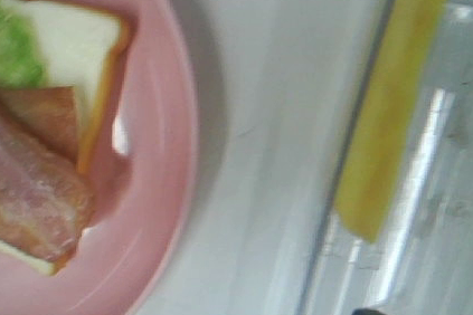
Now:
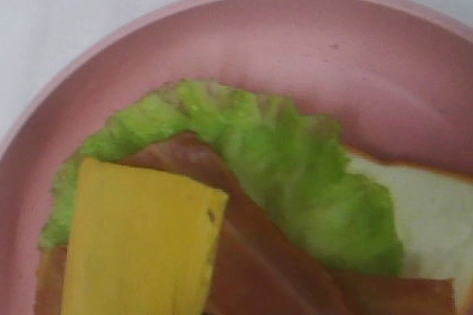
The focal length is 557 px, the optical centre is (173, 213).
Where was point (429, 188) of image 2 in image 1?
[62, 18]
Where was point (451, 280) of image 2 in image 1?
[71, 87]
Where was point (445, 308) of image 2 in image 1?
[67, 108]
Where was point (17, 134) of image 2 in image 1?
out of view
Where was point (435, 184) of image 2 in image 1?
[66, 15]
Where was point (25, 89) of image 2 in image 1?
out of view
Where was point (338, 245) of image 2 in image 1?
out of view
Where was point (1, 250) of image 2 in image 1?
out of view
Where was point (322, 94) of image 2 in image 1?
out of view
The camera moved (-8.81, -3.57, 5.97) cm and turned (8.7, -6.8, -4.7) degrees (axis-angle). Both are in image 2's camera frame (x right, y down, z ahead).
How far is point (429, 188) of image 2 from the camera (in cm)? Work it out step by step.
Same point in image 1: (62, 18)
Lens distortion: small
Corrected for the turn = (62, 18) rotated by (-8.7, 6.8, 4.7) degrees = (145, 106)
Parallax in x = 145 − 429 = -284 px
Pixels from centre = 145 − 173 = -28 px
Depth = (focal length × move right − pixels from centre × move ahead) ÷ parallax = (557 × (-8.81) − (-28) × 5.97) ÷ (-284) = (-4907.17 − (-167.16)) ÷ (-284) = -4740.01 ÷ (-284) = 16.7 cm
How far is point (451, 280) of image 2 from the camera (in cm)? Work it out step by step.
Same point in image 1: (71, 87)
Lens distortion: small
Corrected for the turn = (71, 87) rotated by (-8.7, 6.8, 4.7) degrees = (147, 170)
Parallax in x = 147 − 451 = -304 px
Pixels from centre = 147 − 173 = -26 px
Depth = (focal length × move right − pixels from centre × move ahead) ÷ parallax = (557 × (-8.81) − (-26) × 5.97) ÷ (-304) = (-4907.17 − (-155.22)) ÷ (-304) = -4751.95 ÷ (-304) = 15.6 cm
